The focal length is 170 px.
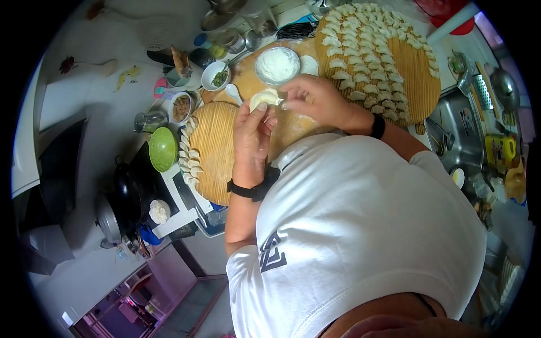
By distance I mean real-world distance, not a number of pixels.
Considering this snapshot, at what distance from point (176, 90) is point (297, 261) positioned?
2.342ft

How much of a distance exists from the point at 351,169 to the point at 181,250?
100.33 inches

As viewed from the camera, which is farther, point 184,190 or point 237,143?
point 184,190

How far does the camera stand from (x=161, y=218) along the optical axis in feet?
2.323

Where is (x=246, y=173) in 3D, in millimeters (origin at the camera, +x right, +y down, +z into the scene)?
(-58, -15, 333)

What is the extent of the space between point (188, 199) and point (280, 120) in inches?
22.01

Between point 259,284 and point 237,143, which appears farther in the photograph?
point 237,143

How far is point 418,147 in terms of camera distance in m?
0.270

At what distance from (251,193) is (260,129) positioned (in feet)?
0.445

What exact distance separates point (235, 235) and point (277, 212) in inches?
6.45

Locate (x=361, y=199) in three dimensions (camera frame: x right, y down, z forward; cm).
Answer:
(9.2, 2.0, 17.2)

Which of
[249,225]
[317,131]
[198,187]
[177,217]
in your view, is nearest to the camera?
[249,225]

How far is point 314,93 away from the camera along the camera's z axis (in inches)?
9.90

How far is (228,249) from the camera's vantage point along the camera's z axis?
37.1cm

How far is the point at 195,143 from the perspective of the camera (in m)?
0.632

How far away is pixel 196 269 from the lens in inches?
78.91

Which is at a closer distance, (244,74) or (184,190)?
(244,74)

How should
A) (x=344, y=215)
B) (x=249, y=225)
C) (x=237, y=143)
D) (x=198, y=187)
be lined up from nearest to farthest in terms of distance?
(x=344, y=215), (x=237, y=143), (x=249, y=225), (x=198, y=187)

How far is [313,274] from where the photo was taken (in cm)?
15.6

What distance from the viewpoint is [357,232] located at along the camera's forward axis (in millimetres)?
154

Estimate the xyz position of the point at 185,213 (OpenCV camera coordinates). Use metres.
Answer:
(-0.444, 0.157, 0.763)

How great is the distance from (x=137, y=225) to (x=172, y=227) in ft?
0.706

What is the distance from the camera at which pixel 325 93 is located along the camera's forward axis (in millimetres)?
247
